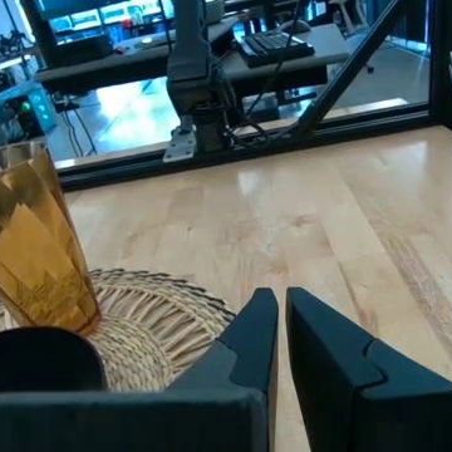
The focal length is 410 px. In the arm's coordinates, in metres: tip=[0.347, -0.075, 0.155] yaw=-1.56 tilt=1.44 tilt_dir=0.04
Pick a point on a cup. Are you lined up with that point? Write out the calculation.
Cup: pixel (24, 239)
Going straight down, the gripper lands: below the picture
Gap right in the picture: about -0.177 m
Gap up in the picture: about 0.167 m
Picture right, in the arm's axes = (cos(yaw), sin(yaw)) = (cos(-1.56), sin(-1.56)) = (0.011, -1.000)
Picture up, in the arm's axes = (-sin(yaw), cos(yaw)) = (1.000, 0.011)
Move = gap right * picture right + gap up * picture up = -0.177 * (0.011, -1.000) + 0.167 * (1.000, 0.011) = (0.165, 0.179) m
Goal = tip + move = (0.347, -0.075) + (0.165, 0.179) = (0.512, 0.104) m
Length of the move = sqrt(0.165^2 + 0.179^2) = 0.243 m
Lined up (within 0.02 m)? 0.243 >= 0.02, so no
